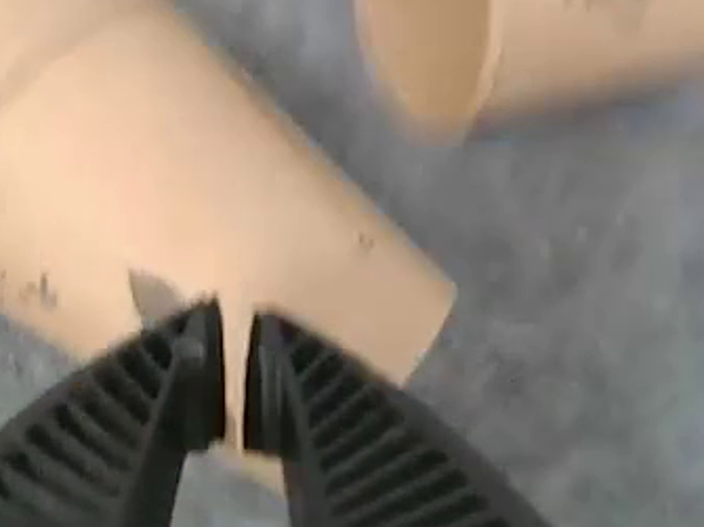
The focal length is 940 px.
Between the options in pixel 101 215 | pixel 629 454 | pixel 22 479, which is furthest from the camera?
pixel 629 454

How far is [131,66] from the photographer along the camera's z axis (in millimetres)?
150

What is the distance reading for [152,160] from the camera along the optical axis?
14.6 cm

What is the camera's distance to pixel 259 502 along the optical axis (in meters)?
0.203

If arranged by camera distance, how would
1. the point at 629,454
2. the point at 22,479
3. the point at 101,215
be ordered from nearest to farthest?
the point at 22,479, the point at 101,215, the point at 629,454

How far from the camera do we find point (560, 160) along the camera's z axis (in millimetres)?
232

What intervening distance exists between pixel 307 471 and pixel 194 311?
0.033 m

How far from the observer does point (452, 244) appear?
0.223m

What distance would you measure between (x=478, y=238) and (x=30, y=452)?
144 mm

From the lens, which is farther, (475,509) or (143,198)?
(143,198)

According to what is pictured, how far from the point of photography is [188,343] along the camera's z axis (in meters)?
0.119

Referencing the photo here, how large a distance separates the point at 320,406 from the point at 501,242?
0.394ft

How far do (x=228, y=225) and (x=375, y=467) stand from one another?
56mm

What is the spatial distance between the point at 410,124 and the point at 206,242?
3.78 inches

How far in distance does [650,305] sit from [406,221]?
0.191 feet

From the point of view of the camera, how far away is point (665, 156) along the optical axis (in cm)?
23.4

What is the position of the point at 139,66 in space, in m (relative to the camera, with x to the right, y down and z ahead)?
(-0.035, -0.032, 0.151)

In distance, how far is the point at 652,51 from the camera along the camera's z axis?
19.3 centimetres

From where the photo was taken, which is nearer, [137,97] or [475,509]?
[475,509]

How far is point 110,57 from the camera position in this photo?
0.149 metres

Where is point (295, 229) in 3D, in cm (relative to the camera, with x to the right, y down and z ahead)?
(-0.9, -0.5, 15.1)

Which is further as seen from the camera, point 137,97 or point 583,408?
point 583,408

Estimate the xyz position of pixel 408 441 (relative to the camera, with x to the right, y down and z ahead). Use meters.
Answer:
(0.006, 0.019, 0.106)
